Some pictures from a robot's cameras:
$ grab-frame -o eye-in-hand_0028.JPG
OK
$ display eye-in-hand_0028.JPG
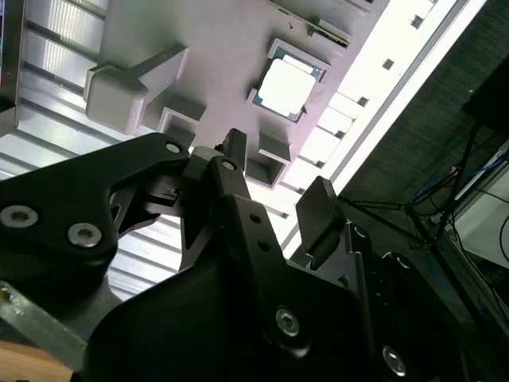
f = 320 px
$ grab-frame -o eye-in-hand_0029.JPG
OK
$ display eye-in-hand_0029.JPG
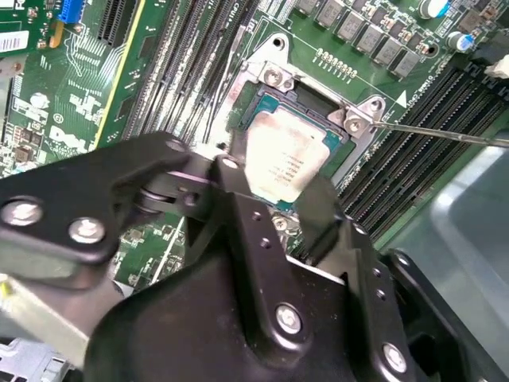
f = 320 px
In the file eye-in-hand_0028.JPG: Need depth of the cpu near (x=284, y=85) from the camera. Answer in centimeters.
28.7 cm.
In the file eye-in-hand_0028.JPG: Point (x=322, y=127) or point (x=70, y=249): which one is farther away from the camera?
Point (x=322, y=127).
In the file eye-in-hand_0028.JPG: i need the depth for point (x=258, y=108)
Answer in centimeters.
30.2 cm.
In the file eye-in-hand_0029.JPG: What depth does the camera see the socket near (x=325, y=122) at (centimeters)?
15.8 cm.
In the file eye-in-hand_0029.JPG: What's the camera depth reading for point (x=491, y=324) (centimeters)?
12.6 cm.
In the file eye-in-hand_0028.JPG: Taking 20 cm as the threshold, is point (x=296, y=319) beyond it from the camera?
No.
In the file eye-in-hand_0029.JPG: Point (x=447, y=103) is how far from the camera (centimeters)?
14.9 cm.
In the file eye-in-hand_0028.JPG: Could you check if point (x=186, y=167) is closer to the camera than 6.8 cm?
No.
